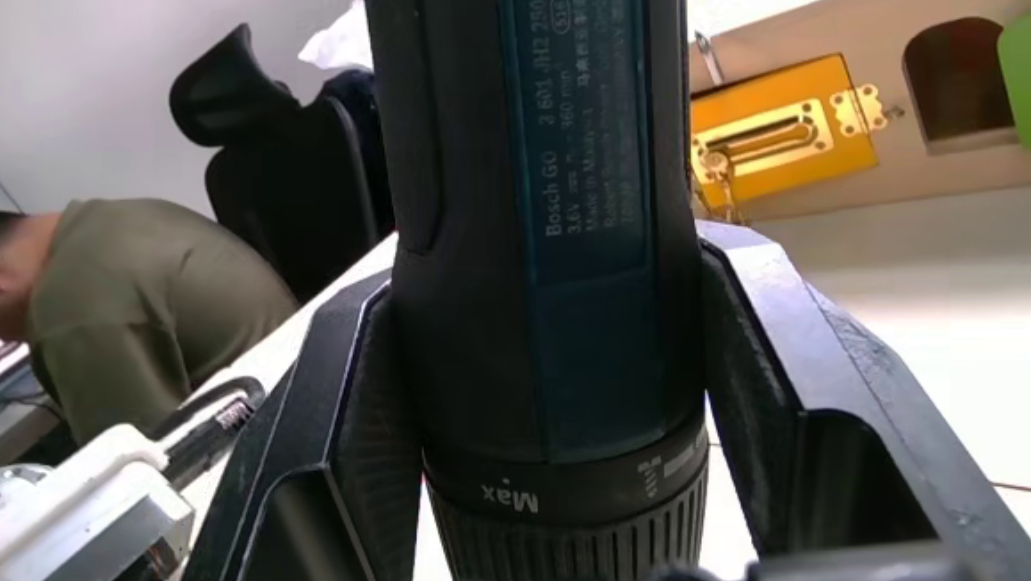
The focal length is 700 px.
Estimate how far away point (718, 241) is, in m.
0.082
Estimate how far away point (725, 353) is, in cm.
7.4
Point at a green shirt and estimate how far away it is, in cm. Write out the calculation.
Location: (152, 298)
Edges: (35, 376), (221, 228)
Size in pixels = √((221 − 35)² + (376 − 228)²) = 238 px
Physical size ≈ 28.6 cm
Depth = focal length × physical size / size in pixels = 700 × 28.6 / 238 = 84.1 cm
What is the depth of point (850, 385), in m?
0.061
